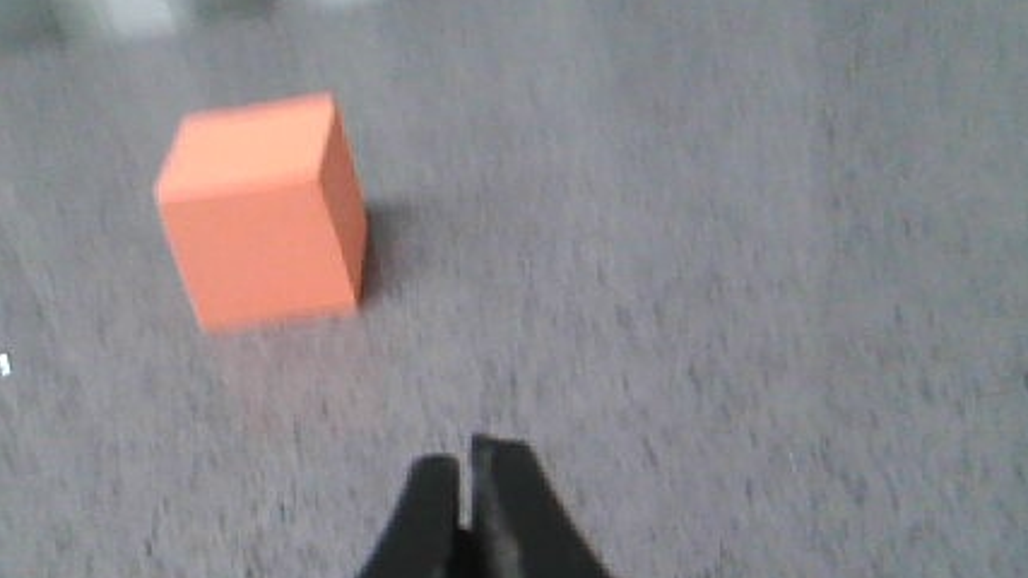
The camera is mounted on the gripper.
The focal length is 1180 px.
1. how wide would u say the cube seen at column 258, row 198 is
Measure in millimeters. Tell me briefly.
The true width of the cube seen at column 258, row 198 is 79 millimeters.
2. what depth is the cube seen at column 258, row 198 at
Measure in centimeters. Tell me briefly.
The cube seen at column 258, row 198 lies at roughly 41.4 centimeters from the camera.
